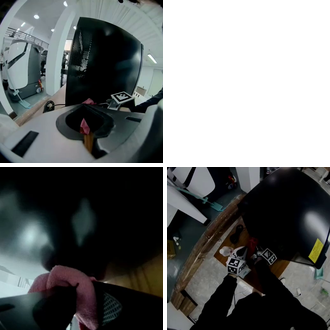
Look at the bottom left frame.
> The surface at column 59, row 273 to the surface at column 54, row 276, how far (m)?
0.007m
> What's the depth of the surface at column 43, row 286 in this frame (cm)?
9.2cm
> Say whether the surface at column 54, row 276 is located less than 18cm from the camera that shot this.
yes
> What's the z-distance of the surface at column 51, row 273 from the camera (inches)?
3.8in
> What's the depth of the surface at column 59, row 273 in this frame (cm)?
9.7cm
